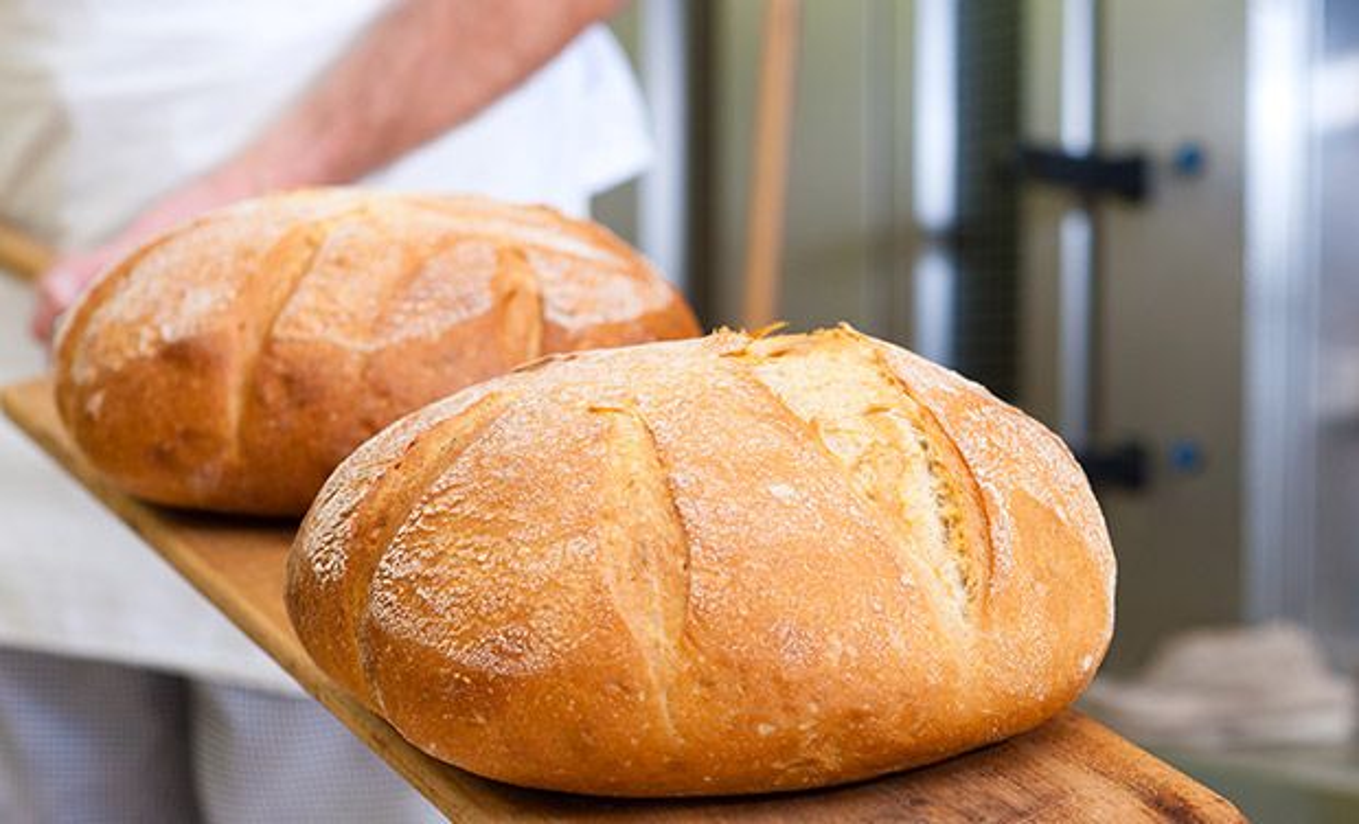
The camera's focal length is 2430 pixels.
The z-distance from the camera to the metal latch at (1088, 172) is 1.96 metres.
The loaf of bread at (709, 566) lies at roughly 0.85 metres from the camera.
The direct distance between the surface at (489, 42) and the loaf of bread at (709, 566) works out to 0.49 metres.
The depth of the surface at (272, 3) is 1.41 metres.
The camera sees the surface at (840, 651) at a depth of 0.85 metres.
